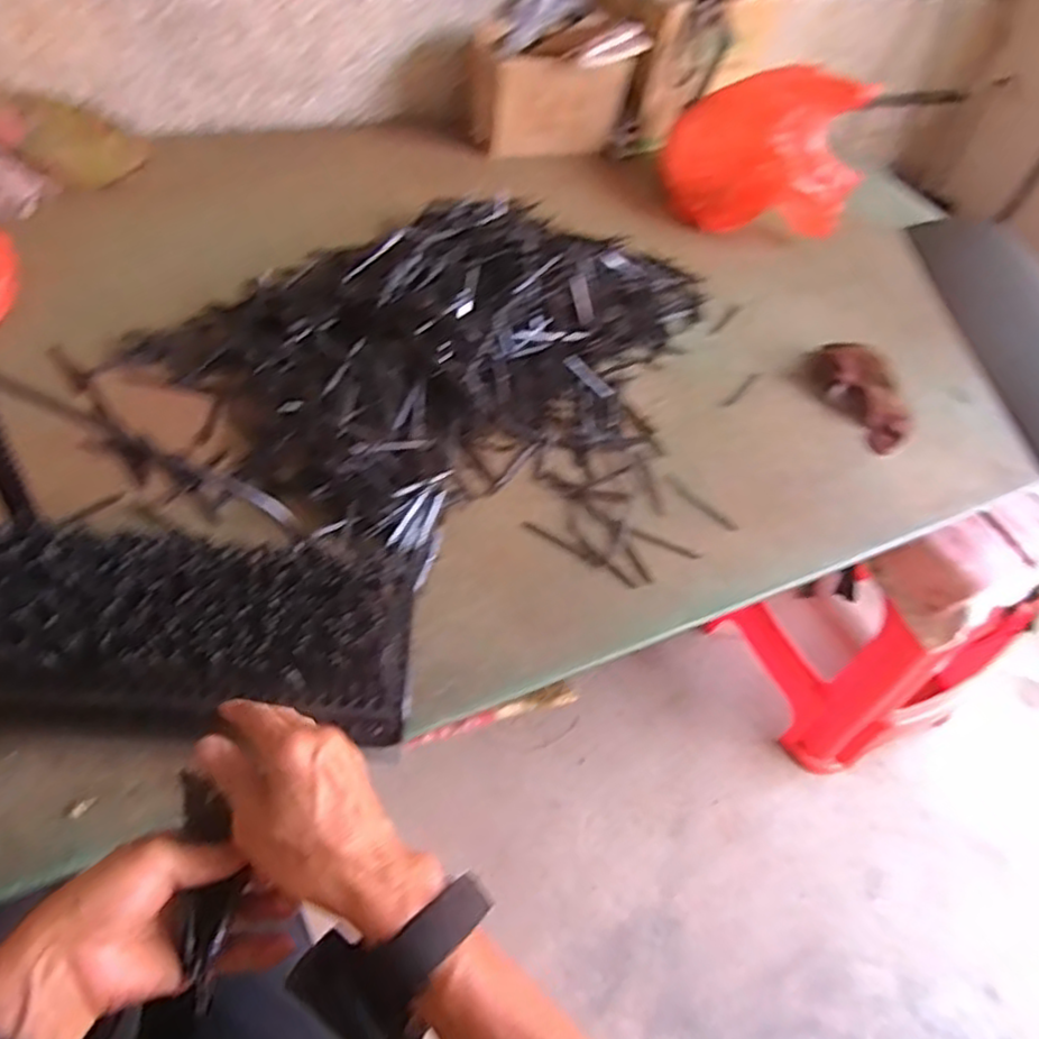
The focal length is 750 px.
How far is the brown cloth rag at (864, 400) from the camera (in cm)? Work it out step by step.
Edge pixels: (819, 346), (906, 439)
Physical size ≈ 16.2 cm
Size in the image = √((906 - 819)² + (439 - 346)²) = 127 px
Depth = focal length × physical size / size in the image = 750 × 16.2 / 127 = 95.7 cm
